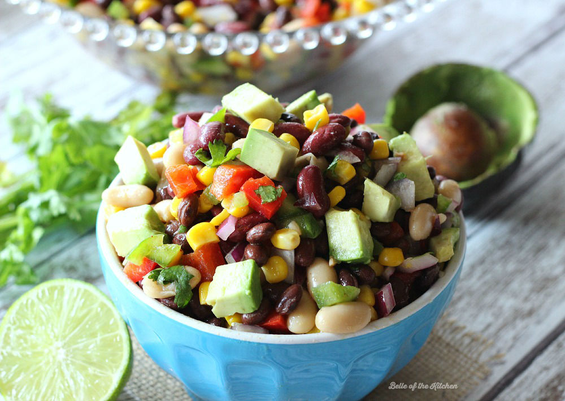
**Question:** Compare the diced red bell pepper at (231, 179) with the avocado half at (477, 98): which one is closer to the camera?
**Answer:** The diced red bell pepper.

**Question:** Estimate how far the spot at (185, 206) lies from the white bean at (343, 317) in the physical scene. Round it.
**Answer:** 6cm.

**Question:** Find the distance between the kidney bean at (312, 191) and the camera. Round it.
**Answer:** 31cm.

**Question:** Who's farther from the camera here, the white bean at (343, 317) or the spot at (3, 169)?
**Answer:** The spot at (3, 169).

